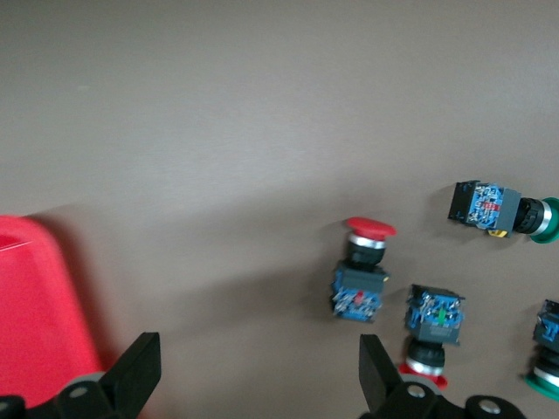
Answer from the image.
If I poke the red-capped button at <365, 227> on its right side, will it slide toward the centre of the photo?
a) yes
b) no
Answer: a
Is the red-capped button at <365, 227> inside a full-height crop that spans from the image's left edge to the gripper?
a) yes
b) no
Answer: b
